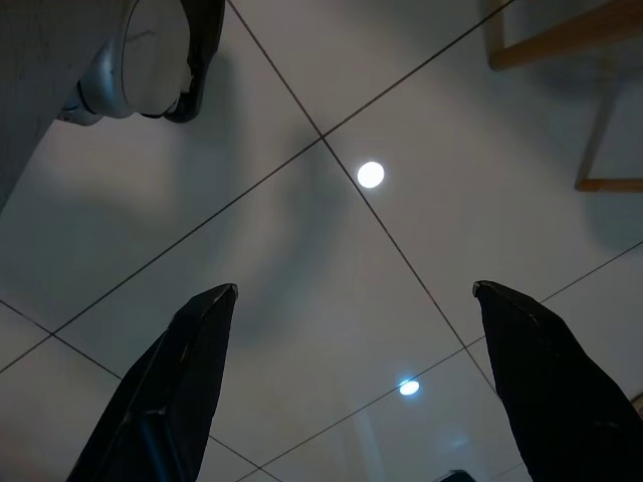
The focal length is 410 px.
- From the camera, how far is the surface at (404, 67)? Report lengths in inches.
- approx. 22.3 in
- Which is the more faraway one, the surface at (407, 426) or the surface at (304, 328)?
- the surface at (407, 426)
- Looking at this photo, is the surface at (320, 187) farther from the camera than the surface at (214, 291)?
- yes
- For my depth test, please say which of the surface at (286, 156) and the surface at (447, 447) is the farther object.
- the surface at (447, 447)
- Please compute the straight-line distance between the surface at (447, 447) and the surface at (304, 328). Report lengths in inches.
- approx. 18.9 in
- In three-dimensional space, how far apart are the surface at (214, 291) and the surface at (286, 156)? Report lengths in inches.
- approx. 20.3 in
